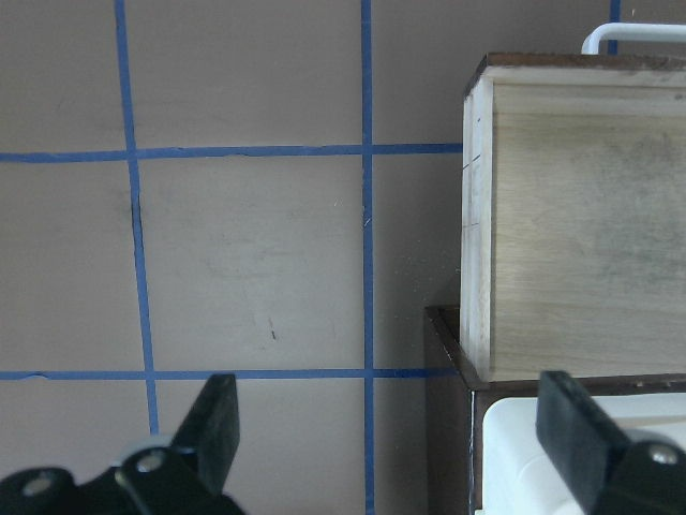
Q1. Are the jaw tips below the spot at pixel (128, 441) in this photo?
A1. No.

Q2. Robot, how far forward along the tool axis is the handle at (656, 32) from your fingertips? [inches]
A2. 9.7 in.

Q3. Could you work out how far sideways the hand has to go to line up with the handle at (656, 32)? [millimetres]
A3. Right by 206 mm.

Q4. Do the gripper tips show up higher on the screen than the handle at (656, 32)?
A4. No.

